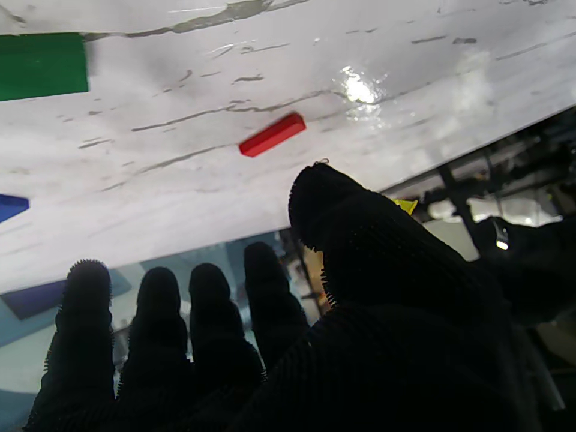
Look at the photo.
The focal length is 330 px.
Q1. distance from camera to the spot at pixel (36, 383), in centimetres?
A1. 47.6

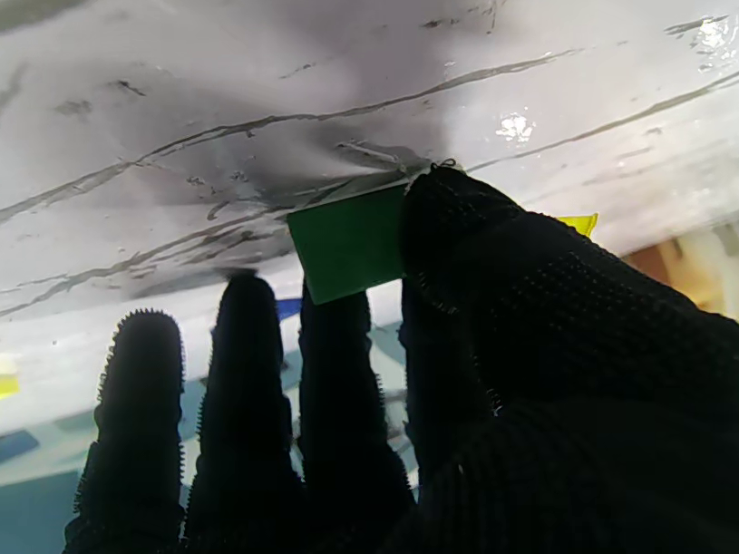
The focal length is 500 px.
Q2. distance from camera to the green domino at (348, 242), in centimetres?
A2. 9.2

